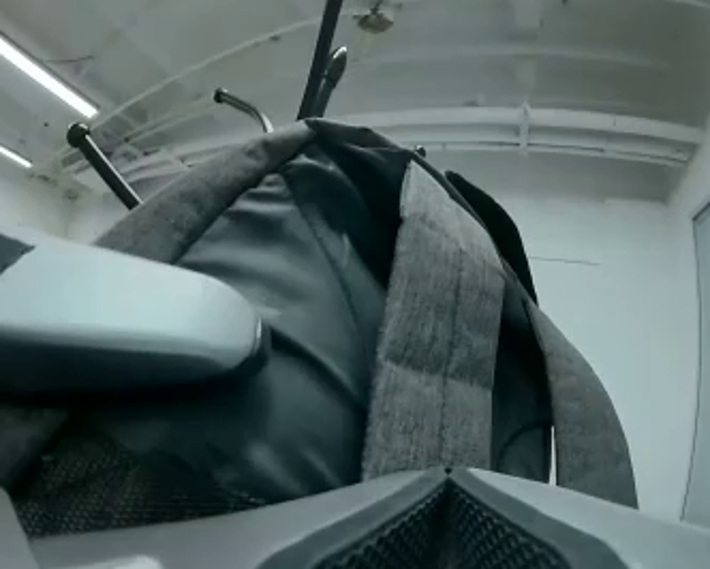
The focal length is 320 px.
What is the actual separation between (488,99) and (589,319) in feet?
4.83

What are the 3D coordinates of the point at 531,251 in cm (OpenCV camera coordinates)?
(101.0, -21.3, 168.7)

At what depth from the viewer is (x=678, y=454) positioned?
33.56 inches

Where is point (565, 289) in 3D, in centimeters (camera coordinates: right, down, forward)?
(113.1, 1.1, 150.4)

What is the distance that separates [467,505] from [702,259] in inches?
72.06

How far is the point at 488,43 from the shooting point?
1679 mm

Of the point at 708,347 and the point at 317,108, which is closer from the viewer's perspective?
the point at 317,108

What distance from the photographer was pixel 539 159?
1856mm

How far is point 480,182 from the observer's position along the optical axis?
6.593 feet

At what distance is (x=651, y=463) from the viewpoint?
928 mm

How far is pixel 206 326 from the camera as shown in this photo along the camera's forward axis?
74 mm

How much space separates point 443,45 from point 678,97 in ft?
4.88

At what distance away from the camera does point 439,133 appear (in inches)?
68.20

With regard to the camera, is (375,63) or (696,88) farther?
(375,63)

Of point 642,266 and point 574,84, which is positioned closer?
point 642,266

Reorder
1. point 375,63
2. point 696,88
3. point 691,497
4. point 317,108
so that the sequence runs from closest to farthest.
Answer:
point 317,108
point 691,497
point 696,88
point 375,63

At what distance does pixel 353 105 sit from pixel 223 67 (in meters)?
1.25

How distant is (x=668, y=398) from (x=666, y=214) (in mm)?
1085

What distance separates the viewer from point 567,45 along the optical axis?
4.676ft

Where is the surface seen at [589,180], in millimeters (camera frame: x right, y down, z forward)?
(1419, -700, 1641)

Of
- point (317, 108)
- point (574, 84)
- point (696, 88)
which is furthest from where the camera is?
point (574, 84)

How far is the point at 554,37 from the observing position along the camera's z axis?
1481mm

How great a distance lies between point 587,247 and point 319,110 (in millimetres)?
1785
